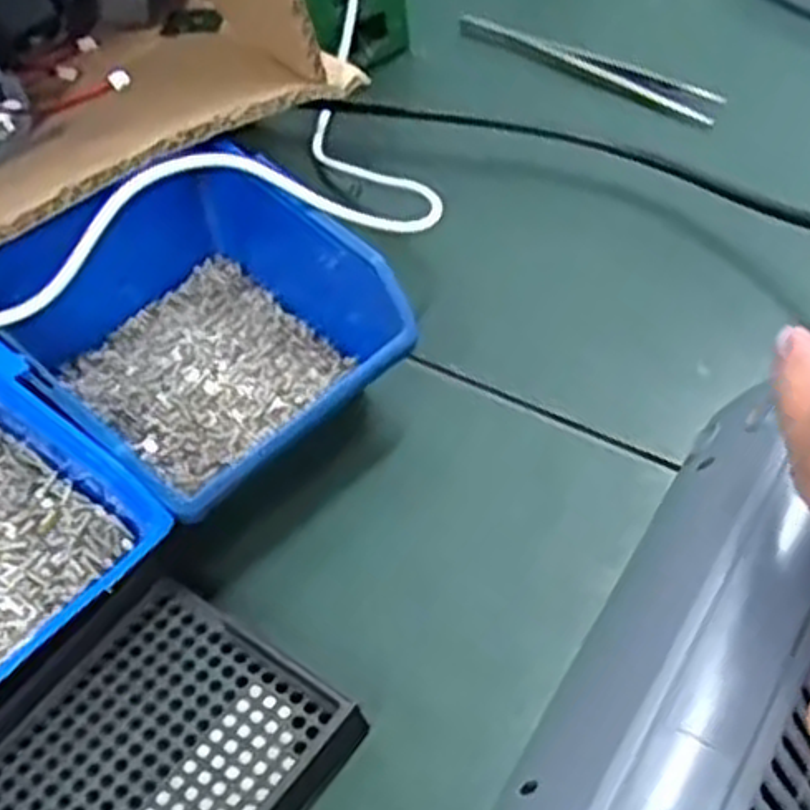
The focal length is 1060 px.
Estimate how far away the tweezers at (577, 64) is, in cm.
49.1
